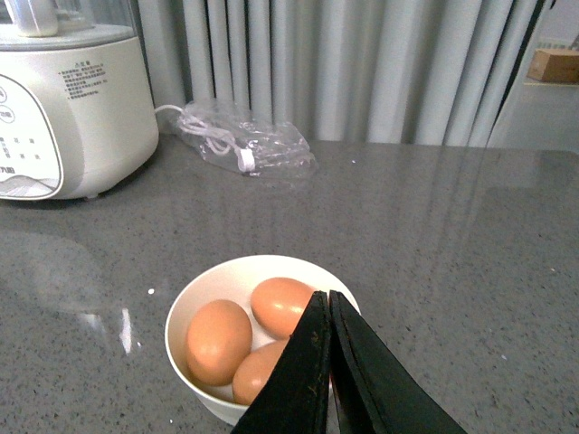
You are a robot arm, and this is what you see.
### Compared to 4in, is the egg at column 220, row 336 wider? (Y/N)
N.

### What's the range from the camera to the white bowl at column 232, row 280? Answer in inches. Number only.
10.2

### How far from the camera would you say the egg at column 220, row 336 is? Answer in inches. Number only.
8.4

